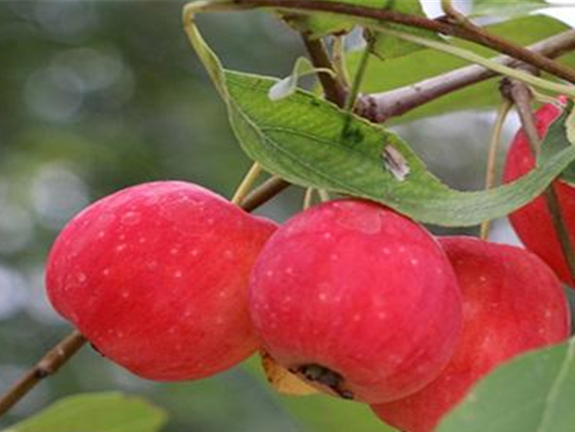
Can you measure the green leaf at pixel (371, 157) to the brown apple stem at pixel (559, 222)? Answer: 3.1 centimeters
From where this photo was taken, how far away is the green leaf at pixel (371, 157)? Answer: 32.4 centimeters
